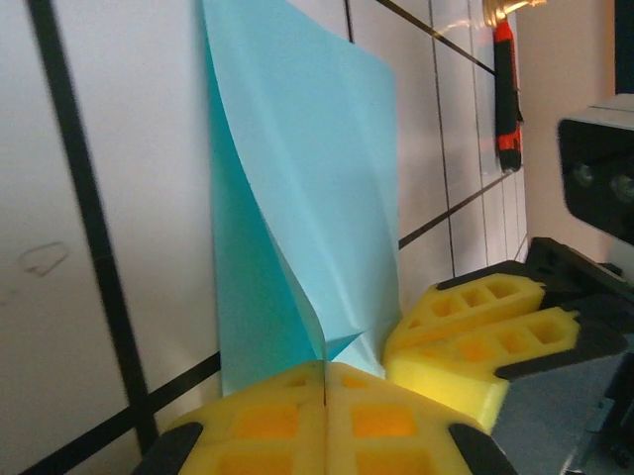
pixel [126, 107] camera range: 3 inches
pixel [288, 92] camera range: 4 inches
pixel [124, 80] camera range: 3 inches
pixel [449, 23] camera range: 10 inches
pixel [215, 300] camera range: 3 inches
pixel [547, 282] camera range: 6 inches
